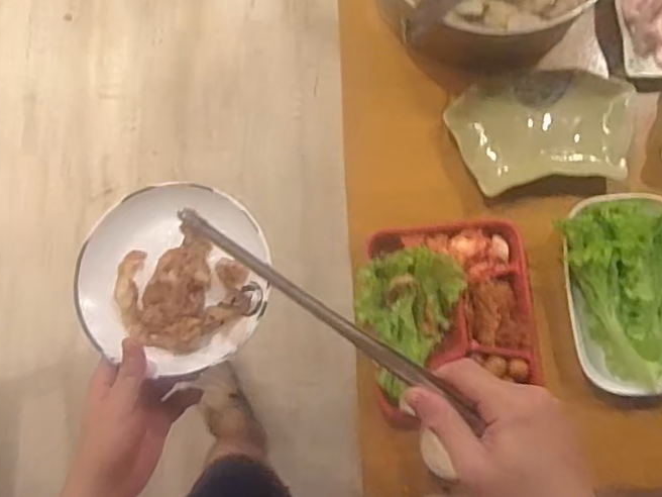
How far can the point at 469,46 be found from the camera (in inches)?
28.94

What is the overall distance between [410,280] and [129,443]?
1.169 ft

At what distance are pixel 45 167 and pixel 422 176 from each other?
1.181 meters

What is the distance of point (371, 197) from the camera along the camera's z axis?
74.4cm

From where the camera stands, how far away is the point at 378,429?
2.312ft

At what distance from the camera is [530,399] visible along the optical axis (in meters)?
0.385

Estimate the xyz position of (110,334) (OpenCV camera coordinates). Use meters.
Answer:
(-0.195, 0.076, 0.507)

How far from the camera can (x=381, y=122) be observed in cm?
75.0

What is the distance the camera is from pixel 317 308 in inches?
16.92

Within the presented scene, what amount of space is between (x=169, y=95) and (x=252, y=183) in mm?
342

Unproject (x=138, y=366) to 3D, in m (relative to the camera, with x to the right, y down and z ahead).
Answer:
(-0.160, 0.098, 0.477)

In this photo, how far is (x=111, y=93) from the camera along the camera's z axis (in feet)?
5.138

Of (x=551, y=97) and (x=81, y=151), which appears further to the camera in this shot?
(x=81, y=151)

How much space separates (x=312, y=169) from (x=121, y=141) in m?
0.519

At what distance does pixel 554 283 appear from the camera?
0.717 m

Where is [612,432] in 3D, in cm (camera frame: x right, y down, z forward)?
(33.3, 21.9, 69.8)

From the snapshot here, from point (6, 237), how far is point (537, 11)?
136.3 cm

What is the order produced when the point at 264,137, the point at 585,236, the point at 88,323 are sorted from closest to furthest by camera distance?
the point at 88,323
the point at 585,236
the point at 264,137

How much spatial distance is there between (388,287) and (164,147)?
104.3 cm

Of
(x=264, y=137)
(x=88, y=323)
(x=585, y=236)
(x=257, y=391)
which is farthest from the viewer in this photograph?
(x=264, y=137)

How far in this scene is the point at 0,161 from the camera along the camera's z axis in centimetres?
154.2

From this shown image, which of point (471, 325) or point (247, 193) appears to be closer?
point (471, 325)

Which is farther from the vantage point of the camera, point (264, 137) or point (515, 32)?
point (264, 137)
